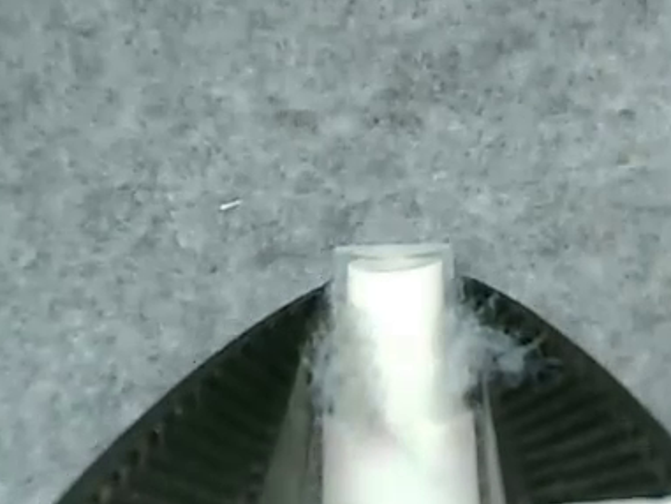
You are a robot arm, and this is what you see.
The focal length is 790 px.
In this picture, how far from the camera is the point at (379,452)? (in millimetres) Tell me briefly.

From the lens, the point at (379,452) is about 111 mm away.

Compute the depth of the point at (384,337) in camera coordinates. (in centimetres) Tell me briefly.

From the viewpoint of this photo, the point at (384,337) is 11.1 cm away.

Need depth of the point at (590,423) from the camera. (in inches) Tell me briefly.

The camera sees the point at (590,423) at a depth of 3.6 in.

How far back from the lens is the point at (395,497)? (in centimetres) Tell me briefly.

The point at (395,497) appears at a camera distance of 11.1 cm.

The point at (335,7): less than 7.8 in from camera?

yep

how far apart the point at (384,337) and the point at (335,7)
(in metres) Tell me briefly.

Measured in 3D, the distance from the point at (384,337) to the point at (335,7) is 0.051 m.

